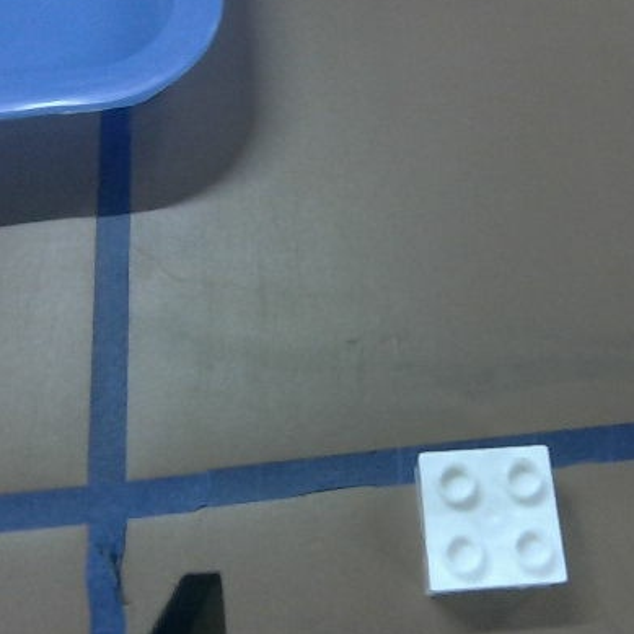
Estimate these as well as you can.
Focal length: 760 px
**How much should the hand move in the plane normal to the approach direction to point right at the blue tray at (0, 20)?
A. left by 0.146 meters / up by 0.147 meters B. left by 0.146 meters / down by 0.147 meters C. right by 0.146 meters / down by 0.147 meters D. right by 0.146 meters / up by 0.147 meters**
A.

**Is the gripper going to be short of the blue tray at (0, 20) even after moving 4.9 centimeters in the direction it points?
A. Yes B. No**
A.

